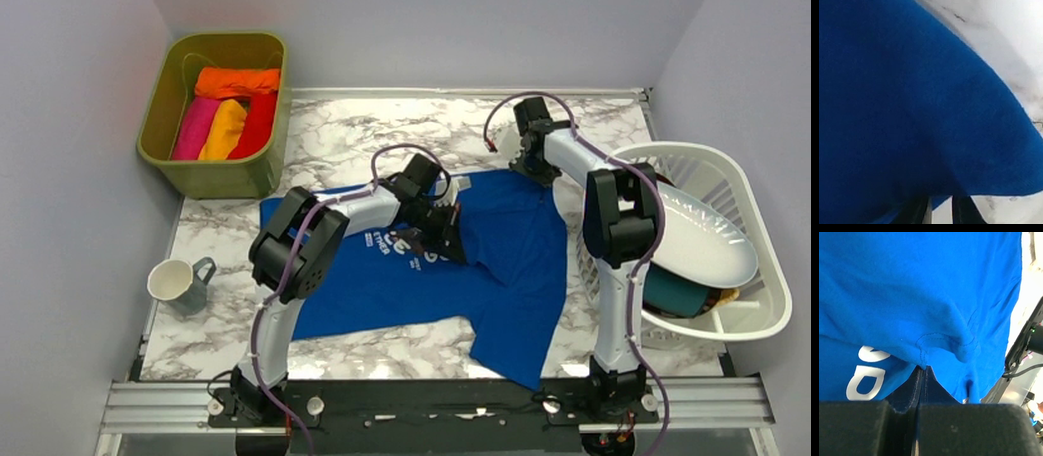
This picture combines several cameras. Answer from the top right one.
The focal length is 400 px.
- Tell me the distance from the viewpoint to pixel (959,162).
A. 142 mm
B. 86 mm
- A. 142 mm
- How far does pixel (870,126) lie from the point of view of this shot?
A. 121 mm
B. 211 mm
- A. 121 mm
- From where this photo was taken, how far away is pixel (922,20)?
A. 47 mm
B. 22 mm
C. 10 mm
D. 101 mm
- D. 101 mm
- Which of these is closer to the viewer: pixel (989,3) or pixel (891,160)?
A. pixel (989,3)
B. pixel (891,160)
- A. pixel (989,3)
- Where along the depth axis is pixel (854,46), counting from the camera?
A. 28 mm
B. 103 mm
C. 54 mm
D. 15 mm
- B. 103 mm
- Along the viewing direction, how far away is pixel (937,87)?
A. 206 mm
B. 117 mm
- B. 117 mm
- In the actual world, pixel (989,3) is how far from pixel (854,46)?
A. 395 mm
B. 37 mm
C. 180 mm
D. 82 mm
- B. 37 mm
